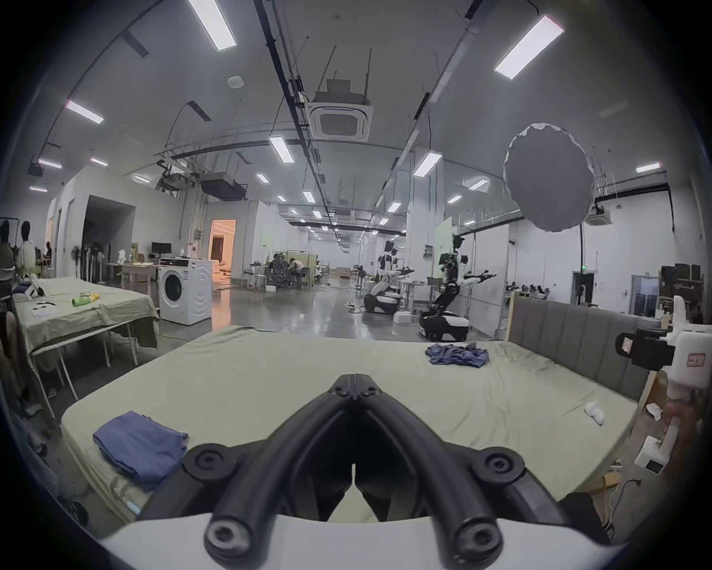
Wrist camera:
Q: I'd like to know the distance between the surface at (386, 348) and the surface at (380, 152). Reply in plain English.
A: Estimated: 7.42m.
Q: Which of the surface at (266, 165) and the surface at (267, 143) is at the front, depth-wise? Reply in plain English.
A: It's the surface at (267, 143).
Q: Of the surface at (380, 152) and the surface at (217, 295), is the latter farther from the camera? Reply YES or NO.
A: NO
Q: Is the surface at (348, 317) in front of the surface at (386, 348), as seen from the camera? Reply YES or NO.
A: NO
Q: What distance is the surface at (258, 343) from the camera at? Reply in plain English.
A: Roughly 0.96m from the viewpoint.
